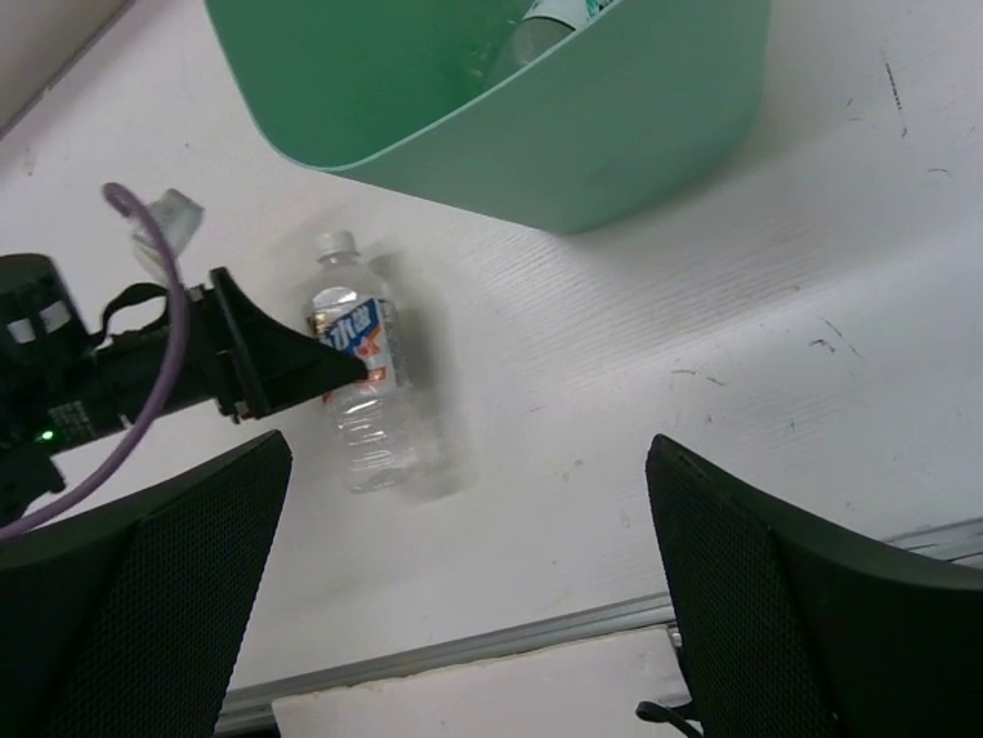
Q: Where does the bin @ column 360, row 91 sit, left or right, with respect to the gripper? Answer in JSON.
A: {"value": "left"}
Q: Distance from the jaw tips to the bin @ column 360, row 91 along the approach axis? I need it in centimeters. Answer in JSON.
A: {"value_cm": 23.8}
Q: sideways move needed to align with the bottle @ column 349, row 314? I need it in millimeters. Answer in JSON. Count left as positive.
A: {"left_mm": 103}
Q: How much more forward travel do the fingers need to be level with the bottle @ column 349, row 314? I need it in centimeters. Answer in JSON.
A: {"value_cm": 24.3}
